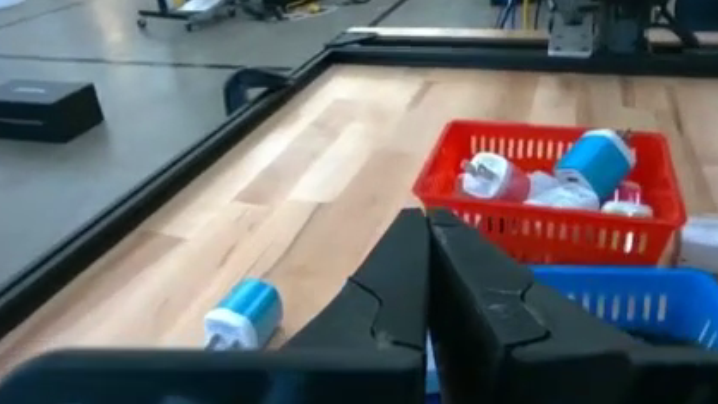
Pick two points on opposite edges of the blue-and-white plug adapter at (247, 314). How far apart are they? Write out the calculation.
Physical size ≈ 4.2 cm
Edge pixels: (206, 314), (282, 314)
Size in the image = 282 − 206 = 76 px
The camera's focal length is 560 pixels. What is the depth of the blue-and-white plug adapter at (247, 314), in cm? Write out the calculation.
Distance = focal length × physical size ÷ size in the image = 560 × 4.2 ÷ 76 = 30.9 cm
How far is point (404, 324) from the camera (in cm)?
6.2
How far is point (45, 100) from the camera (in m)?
2.627
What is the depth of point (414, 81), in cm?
66.5
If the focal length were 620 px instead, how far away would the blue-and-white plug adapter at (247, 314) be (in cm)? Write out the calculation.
Distance = focal length × physical size ÷ size in the image = 620 × 4.2 ÷ 76 = 34.3 cm
